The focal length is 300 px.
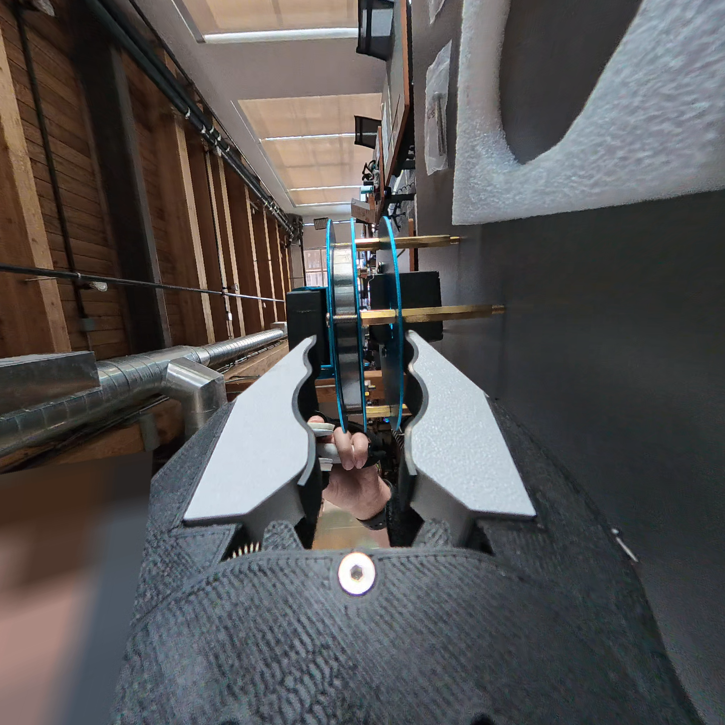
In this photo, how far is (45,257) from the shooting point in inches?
78.06

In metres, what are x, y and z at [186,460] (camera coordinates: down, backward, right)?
(0.024, -0.075, -0.043)

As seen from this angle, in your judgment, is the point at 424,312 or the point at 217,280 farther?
the point at 217,280

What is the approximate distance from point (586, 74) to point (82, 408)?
2.349 m

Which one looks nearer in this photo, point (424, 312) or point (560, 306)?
point (560, 306)

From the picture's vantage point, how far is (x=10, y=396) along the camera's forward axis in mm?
1377

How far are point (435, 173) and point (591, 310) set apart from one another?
0.601 feet

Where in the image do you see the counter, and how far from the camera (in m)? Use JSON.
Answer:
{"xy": [588, 353], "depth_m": 0.086}

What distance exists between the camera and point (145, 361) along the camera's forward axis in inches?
91.91

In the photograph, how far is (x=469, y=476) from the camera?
7.1 cm

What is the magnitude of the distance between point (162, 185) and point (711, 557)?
197.02 inches

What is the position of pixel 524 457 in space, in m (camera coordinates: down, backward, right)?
(0.023, -0.075, 0.040)

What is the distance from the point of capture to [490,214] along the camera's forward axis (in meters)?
0.116

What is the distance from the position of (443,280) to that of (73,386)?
2215 mm

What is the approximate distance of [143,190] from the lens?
113.78 inches

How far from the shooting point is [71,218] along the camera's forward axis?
2.514 meters

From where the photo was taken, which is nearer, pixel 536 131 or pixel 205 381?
pixel 536 131

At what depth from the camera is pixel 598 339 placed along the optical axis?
0.268ft
